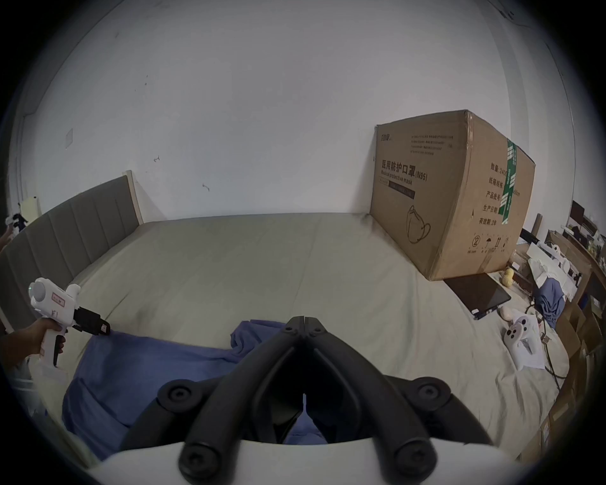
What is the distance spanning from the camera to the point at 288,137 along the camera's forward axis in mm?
799

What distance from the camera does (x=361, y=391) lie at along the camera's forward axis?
1.85 inches

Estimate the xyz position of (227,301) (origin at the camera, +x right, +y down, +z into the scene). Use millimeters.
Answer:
(-182, 142, 397)

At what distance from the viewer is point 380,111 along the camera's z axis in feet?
2.380

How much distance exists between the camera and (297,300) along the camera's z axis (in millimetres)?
410

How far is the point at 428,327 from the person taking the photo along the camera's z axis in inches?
12.27

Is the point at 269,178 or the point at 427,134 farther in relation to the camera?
the point at 269,178

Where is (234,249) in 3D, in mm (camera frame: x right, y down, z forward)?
(-245, 24, 614)

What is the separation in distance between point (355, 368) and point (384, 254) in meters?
0.590

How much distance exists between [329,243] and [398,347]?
17.08 inches

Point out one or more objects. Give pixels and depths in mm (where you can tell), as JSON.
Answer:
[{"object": "big cardboard box", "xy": [449, 200], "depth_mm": 368}, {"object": "grey headboard", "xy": [77, 227]}]

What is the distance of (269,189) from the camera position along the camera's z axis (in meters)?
0.922

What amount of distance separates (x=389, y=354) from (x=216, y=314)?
0.370m

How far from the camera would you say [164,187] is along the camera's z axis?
866mm

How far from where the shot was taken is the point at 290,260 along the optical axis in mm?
558

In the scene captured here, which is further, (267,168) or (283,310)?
(267,168)

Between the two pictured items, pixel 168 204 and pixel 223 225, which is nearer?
pixel 223 225

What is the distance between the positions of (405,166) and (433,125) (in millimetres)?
215
